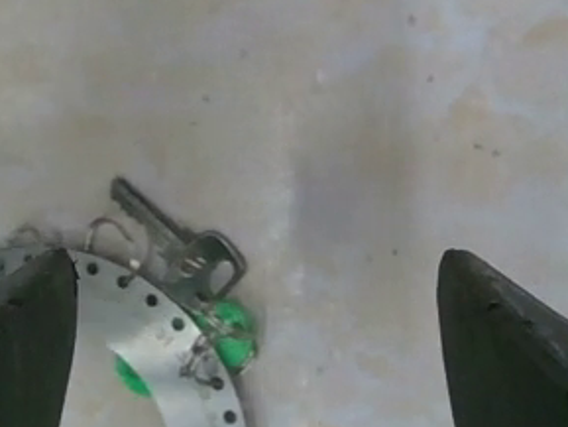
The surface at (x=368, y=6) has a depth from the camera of 0.257 metres.
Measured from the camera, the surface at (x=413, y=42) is 0.257 metres away.
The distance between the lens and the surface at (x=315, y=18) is 0.261 metres.
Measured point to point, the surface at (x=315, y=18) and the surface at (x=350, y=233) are 0.068 metres apart.
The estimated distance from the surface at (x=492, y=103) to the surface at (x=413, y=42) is 0.030 metres.
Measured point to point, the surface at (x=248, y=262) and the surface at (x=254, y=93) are 0.054 metres apart.
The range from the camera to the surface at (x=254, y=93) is 0.268 metres.
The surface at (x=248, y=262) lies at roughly 0.276 metres from the camera.
